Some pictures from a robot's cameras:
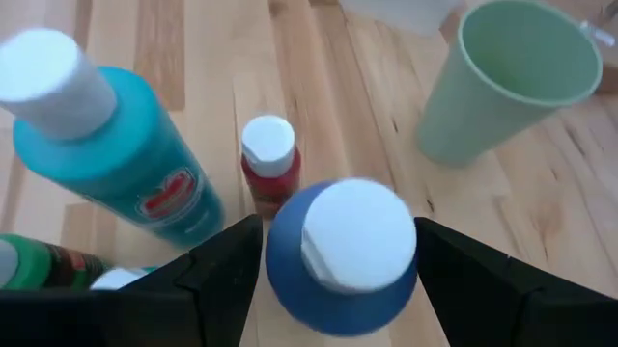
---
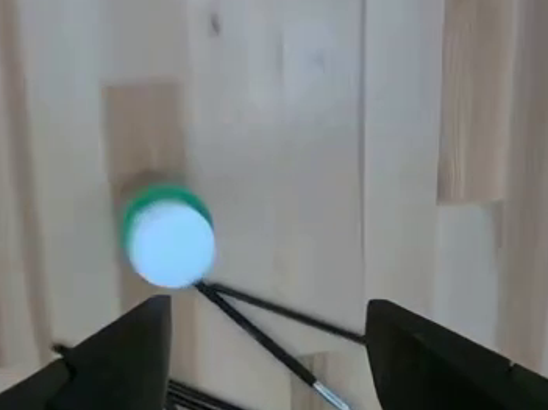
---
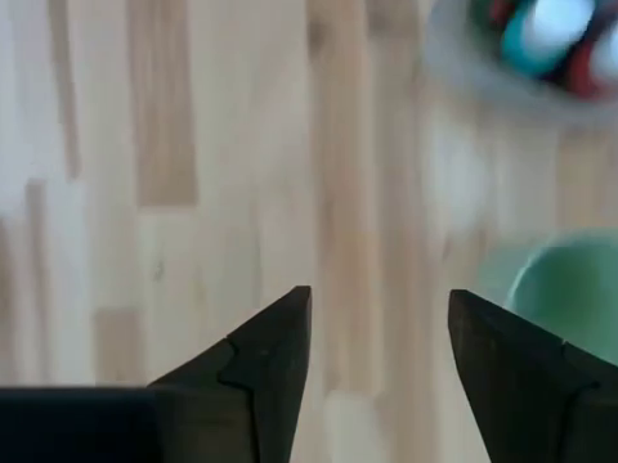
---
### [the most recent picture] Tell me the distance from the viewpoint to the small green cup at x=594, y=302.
The camera is separated from the small green cup at x=594, y=302 by 206 millimeters.

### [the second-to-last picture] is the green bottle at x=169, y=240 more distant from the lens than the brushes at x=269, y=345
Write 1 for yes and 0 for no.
0

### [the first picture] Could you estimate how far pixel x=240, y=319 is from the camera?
The distance from the camera to pixel x=240, y=319 is 85 millimeters.

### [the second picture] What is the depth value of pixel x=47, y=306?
Seen from the camera, pixel x=47, y=306 lies at a depth of 242 millimeters.

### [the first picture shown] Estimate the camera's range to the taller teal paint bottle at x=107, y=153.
Relative to the camera, the taller teal paint bottle at x=107, y=153 sits at a depth of 107 millimeters.

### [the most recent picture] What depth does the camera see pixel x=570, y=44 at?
Pixel x=570, y=44 lies at roughly 208 millimeters from the camera.

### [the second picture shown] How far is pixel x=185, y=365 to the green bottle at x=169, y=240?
The estimated distance from the green bottle at x=169, y=240 to pixel x=185, y=365 is 136 millimeters.

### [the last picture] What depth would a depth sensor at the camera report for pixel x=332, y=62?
The camera depth at pixel x=332, y=62 is 302 millimeters.

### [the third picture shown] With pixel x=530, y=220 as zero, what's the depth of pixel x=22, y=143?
The depth gap between pixel x=530, y=220 and the farther pixel x=22, y=143 is 45 millimeters.

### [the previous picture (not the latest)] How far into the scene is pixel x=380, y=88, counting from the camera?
Pixel x=380, y=88 has a depth from the camera of 274 millimeters.

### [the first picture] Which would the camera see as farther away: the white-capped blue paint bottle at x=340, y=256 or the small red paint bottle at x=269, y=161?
Of the two, the white-capped blue paint bottle at x=340, y=256 and the small red paint bottle at x=269, y=161, the farther is the small red paint bottle.

